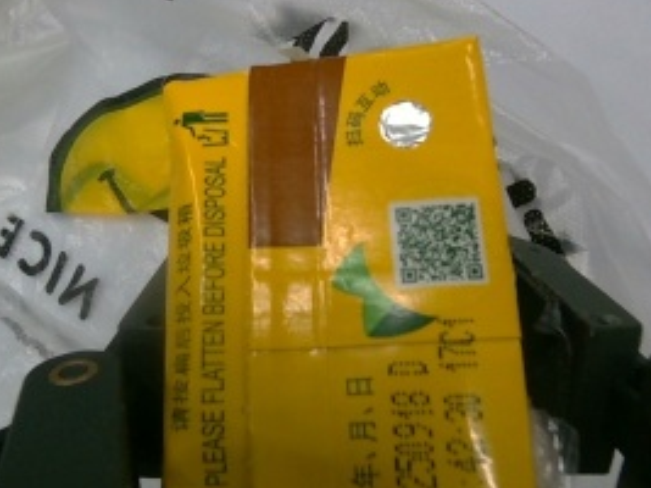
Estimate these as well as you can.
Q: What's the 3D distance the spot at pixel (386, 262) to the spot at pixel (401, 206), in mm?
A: Just about 8 mm.
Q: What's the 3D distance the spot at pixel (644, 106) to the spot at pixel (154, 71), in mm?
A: Just about 166 mm.
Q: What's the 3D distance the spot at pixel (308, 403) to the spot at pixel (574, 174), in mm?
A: Just about 132 mm.
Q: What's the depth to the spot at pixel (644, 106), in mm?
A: About 169 mm from the camera.
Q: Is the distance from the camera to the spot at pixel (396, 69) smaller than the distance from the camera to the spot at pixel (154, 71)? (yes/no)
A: Yes.
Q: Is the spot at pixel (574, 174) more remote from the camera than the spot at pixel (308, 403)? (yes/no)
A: Yes.
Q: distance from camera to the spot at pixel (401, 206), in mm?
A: Estimated at 71 mm.
